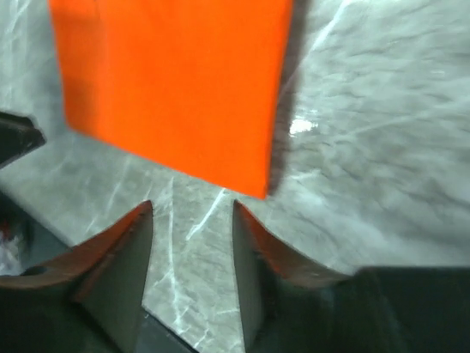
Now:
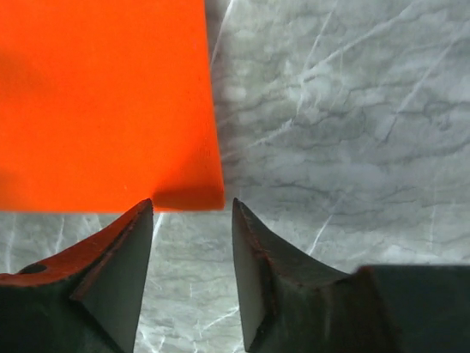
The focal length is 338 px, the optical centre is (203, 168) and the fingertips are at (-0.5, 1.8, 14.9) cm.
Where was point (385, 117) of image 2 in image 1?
[393, 192]
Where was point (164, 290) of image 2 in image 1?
[198, 268]
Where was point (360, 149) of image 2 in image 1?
[368, 211]
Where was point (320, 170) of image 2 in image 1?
[333, 217]
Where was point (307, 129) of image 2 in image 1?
[329, 180]
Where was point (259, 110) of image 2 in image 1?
[297, 154]
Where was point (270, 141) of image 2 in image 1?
[300, 180]
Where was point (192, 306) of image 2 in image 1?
[214, 290]
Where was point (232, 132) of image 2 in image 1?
[275, 164]
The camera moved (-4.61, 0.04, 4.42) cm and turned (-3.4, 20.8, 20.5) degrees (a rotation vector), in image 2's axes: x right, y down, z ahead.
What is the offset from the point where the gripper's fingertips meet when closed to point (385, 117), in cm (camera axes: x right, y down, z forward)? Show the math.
In image 1: (393, 192)
Lens distortion: small
Without the rotation = (393, 192) rotated by (3.4, -20.8, -20.5) degrees = (250, 131)
Disparity in x = 250 - 385 = -135 px
Pixels from centre = 250 - 203 = 47 px
Depth = (focal length * move right - pixels from centre * move ahead) / disparity = (338 * (-4.61) - 47 * 4.42) / (-135) = (-1558.18 - 207.74) / (-135) = -1765.92 / (-135) = 13.1 cm
Right of the camera = (x - centre x) * depth / focal length = (385 - 203) * 13.1 / 338 = 7.1 cm
Down from the camera = (y - centre y) * depth / focal length = (117 - 168) * 13.1 / 338 = -2.0 cm
From the fingertips = (right, down, depth) - fingertips = (7.1, -2.0, 13.1) - (-0.5, 1.8, 14.9) = (7.6, -3.8, -1.8) cm
If I closed now, would that point be between the fingertips? no
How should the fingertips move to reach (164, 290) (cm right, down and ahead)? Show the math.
In image 1: (198, 268)
Lens distortion: small
Without the rotation = (198, 268) rotated by (3.4, -20.8, -20.5) degrees = (108, 269)
Disparity in x = 108 - 164 = -56 px
Pixels from centre = 108 - 203 = -95 px
Depth = (focal length * move right - pixels from centre * move ahead) / disparity = (338 * (-4.61) - (-95) * 4.42) / (-56) = (-1558.18 - (-419.9)) / (-56) = -1138.28 / (-56) = 20.3 cm
Right of the camera = (x - centre x) * depth / focal length = (164 - 203) * 20.3 / 338 = -2.3 cm
Down from the camera = (y - centre y) * depth / focal length = (290 - 168) * 20.3 / 338 = 7.3 cm
From the fingertips = (right, down, depth) - fingertips = (-2.3, 7.3, 20.3) - (-0.5, 1.8, 14.9) = (-1.8, 5.5, 5.4) cm
If I closed now, would that point be between the fingertips? no
